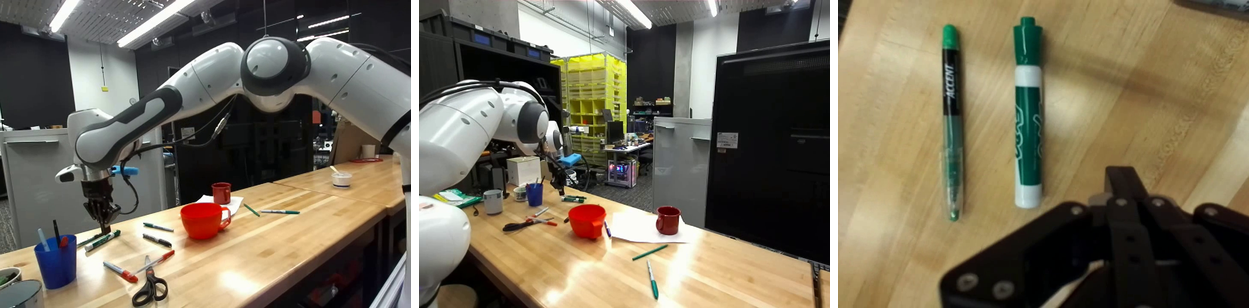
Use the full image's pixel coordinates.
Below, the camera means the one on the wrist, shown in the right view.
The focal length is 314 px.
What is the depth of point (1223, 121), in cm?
21.0
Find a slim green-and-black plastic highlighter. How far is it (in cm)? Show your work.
Position in the image: (953, 124)
Edges: (952, 26), (953, 221)
Apparent size = sqrt((953 - 952)**2 + (221 - 26)**2) = 195 px
Real size ~ 13.5 cm
Depth = focal length * real size / apparent size = 314 * 13.5 / 195 = 21.7 cm
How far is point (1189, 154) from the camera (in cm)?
21.6
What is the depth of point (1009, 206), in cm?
23.5
